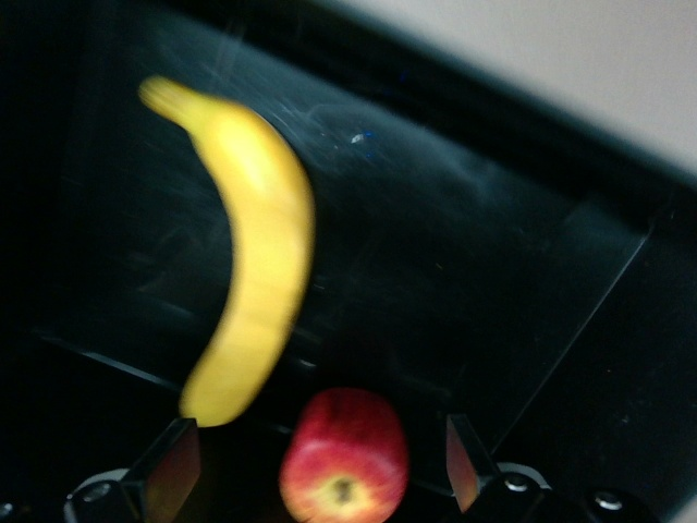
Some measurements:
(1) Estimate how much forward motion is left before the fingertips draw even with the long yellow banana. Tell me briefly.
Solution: The long yellow banana: 3.6 cm.
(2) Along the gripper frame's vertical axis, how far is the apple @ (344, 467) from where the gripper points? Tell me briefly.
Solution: 4.3 cm down in the wrist view.
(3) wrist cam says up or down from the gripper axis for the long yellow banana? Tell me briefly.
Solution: Up, in the camera frame.
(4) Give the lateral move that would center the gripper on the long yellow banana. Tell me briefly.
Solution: Estimate: 3.2 cm left.
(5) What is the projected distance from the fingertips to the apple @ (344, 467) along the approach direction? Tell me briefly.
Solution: Roughly 4.3 cm ahead of the tips.
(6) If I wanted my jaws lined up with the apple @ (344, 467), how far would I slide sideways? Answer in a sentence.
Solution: That's 0.7 cm right.
